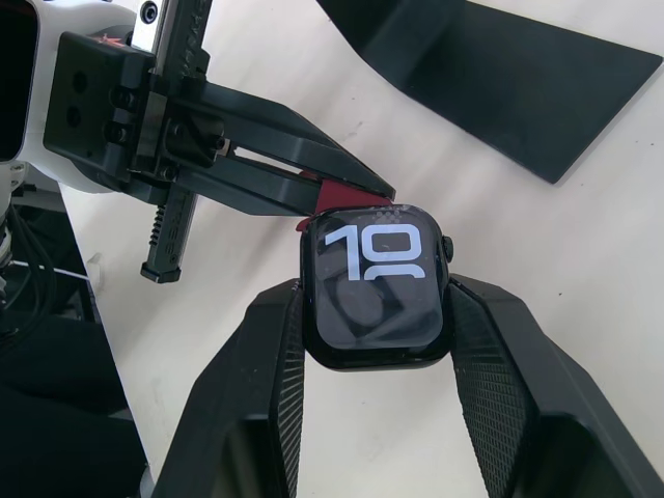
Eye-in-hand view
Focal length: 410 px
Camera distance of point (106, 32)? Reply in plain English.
Roughly 0.135 meters from the viewpoint.
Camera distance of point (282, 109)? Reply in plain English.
Roughly 0.117 meters from the viewpoint.
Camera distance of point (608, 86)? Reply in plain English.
Roughly 0.164 meters from the viewpoint.
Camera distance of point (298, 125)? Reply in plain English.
Roughly 0.116 meters from the viewpoint.
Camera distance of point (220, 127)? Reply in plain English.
Roughly 0.119 meters from the viewpoint.
